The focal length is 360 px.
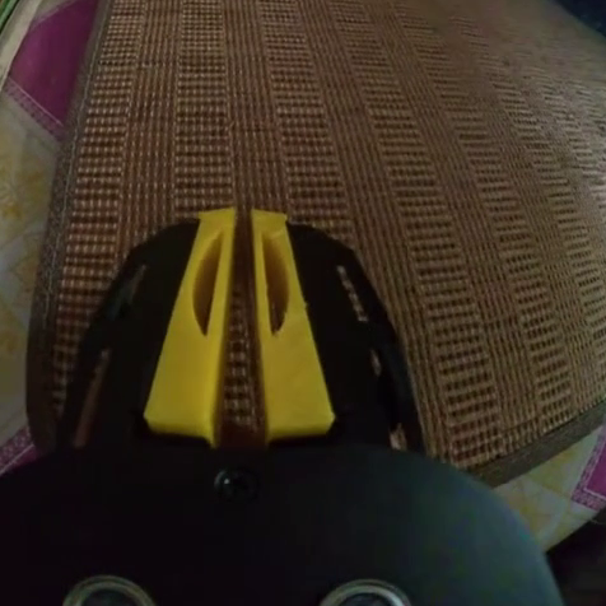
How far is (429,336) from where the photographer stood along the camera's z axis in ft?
0.71

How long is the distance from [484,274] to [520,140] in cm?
14.7

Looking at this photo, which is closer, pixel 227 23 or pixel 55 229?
pixel 55 229

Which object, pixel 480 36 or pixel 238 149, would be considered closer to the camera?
pixel 238 149

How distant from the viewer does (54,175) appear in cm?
20.8

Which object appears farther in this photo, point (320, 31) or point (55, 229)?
point (320, 31)

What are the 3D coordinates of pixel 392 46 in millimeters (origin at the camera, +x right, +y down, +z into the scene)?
(94, -232, 276)

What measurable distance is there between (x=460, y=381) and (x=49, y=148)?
33.2cm

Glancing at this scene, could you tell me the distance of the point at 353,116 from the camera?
0.24 m

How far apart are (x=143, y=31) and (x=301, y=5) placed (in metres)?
0.16

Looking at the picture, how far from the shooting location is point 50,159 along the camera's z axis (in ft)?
0.69

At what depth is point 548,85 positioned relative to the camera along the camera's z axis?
31.1cm

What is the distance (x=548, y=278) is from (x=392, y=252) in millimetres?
135

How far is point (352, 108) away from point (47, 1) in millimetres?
368

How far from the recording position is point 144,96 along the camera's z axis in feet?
0.71

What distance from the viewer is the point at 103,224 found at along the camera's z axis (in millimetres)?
194

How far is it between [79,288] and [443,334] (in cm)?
22.0

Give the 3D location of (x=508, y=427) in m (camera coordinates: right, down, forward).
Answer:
(0.134, 0.087, 0.217)

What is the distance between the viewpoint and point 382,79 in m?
0.26

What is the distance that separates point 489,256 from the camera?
0.24m

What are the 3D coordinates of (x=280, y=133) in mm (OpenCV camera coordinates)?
(-14, -116, 229)
